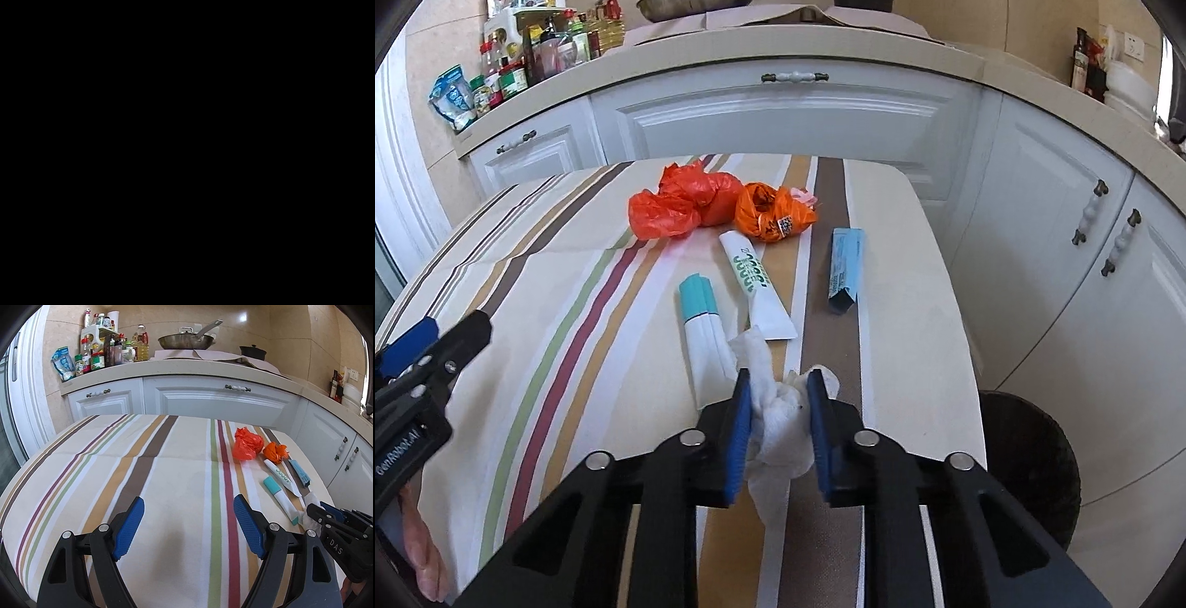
| the striped table at pixel (93, 479) depth value | 197 mm |
| line length the striped table at pixel (93, 479) to the surface at (256, 559) | 256 mm |
| nearest pick (the surface at (294, 375), the surface at (256, 559)) | the surface at (256, 559) |
